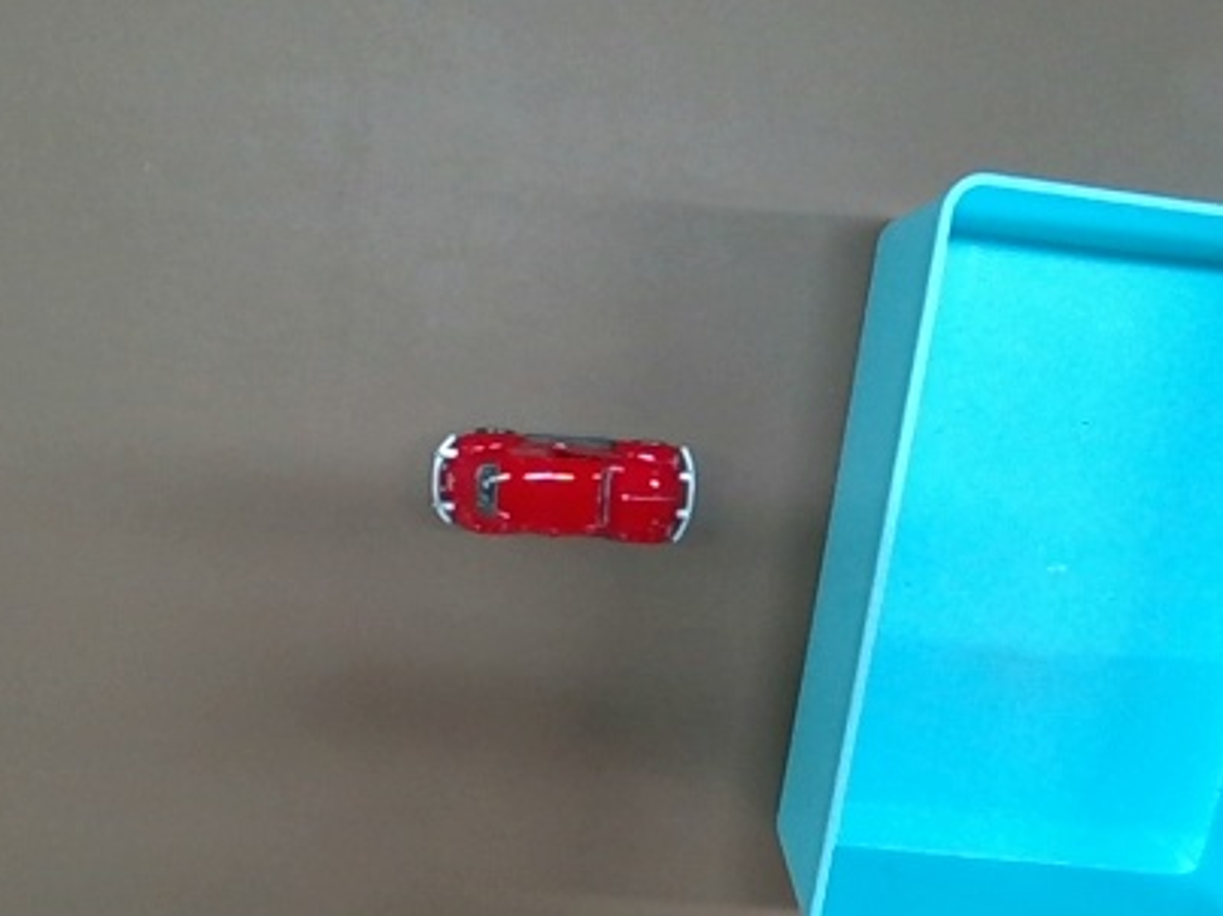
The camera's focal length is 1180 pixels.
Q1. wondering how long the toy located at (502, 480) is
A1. 11.2 centimeters

